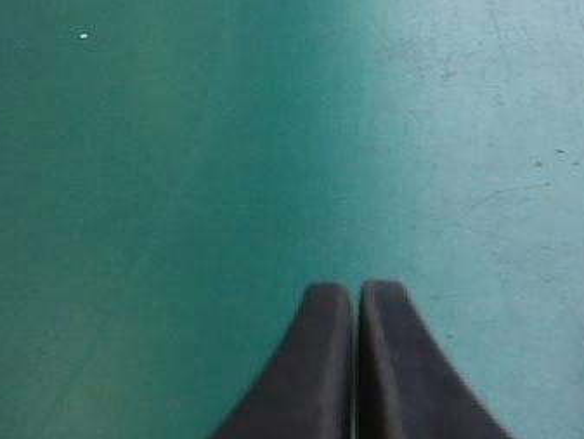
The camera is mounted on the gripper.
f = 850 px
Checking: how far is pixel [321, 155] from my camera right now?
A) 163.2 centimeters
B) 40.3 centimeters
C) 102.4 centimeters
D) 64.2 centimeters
B
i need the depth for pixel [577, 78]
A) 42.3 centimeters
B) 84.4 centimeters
A
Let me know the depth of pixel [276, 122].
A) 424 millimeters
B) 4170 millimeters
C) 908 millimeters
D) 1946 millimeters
A
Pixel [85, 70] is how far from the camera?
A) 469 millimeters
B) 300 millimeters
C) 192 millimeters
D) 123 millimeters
A
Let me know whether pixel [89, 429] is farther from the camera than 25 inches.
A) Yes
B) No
B
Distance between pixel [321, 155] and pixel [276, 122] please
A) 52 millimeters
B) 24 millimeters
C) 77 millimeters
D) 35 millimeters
D
